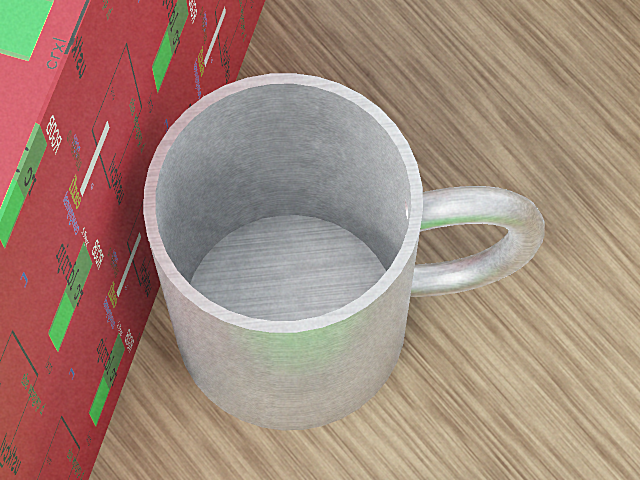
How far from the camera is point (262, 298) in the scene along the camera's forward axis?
1.706ft

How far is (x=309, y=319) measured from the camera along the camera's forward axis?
0.419 metres

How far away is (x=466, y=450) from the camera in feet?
1.664

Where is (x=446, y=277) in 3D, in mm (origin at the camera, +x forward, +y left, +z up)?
(497, -37, -11)

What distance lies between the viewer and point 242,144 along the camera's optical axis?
472 mm

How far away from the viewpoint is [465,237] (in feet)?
1.743

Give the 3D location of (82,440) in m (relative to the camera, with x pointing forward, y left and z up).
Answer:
(0.480, 0.067, -0.057)

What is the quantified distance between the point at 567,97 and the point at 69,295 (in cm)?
20.2

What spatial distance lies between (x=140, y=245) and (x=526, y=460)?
132 millimetres

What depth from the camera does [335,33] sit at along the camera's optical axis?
0.557m

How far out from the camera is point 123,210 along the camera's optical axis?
0.447 meters

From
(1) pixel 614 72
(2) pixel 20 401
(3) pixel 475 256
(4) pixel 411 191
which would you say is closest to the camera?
(2) pixel 20 401

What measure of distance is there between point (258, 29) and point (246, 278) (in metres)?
0.088

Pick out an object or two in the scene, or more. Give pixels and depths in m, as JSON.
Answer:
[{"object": "mug", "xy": [305, 244], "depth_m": 0.526}]

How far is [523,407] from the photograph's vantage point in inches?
20.15

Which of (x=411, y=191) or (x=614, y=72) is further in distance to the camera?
(x=614, y=72)

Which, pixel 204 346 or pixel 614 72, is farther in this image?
pixel 614 72

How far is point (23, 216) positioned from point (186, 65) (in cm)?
12.4
